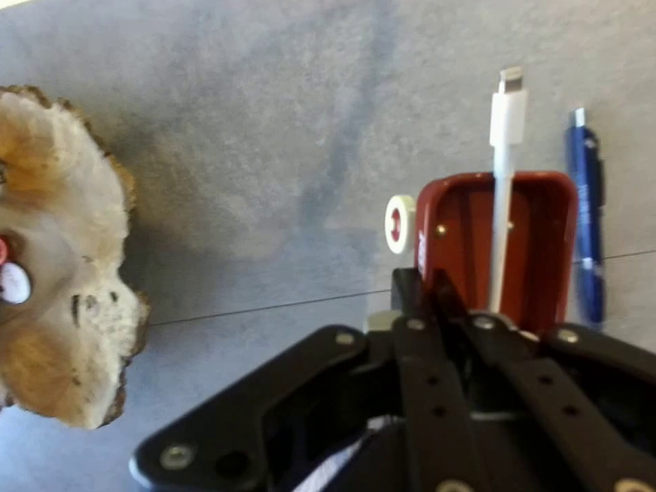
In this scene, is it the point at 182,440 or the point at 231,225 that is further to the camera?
the point at 231,225

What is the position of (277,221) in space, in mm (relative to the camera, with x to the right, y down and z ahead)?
(-33, -16, 329)

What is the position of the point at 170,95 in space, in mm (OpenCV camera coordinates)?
(-98, -94, 316)

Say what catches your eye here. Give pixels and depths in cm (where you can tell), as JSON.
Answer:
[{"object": "red trolley", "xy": [532, 225], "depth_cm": 17.2}, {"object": "white adapter", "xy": [507, 118]}]

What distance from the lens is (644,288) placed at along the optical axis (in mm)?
306

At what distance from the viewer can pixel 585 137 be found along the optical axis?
0.279 m

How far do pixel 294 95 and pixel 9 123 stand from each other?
0.538ft

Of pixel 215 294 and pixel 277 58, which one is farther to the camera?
pixel 215 294

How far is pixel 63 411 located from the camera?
1.115 ft

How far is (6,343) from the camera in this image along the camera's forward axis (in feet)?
1.161

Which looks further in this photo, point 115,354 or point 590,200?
point 115,354

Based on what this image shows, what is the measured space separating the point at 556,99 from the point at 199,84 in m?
0.209

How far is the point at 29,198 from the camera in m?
0.318

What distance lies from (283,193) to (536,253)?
0.603 ft

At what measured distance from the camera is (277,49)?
298 mm

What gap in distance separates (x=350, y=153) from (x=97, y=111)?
16.6 cm

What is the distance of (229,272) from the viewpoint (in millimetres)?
345

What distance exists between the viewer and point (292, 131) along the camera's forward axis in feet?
1.018
